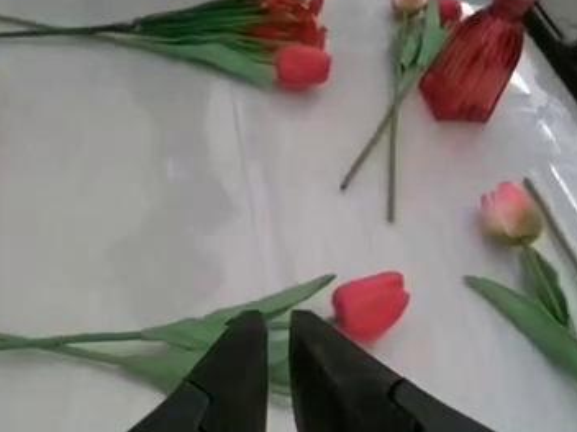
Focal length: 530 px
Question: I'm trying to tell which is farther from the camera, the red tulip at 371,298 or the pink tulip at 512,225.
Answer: pink tulip

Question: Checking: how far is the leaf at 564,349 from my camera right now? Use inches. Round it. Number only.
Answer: 13

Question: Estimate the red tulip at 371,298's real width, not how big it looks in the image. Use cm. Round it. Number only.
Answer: 4

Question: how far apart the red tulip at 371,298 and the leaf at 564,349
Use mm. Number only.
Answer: 131

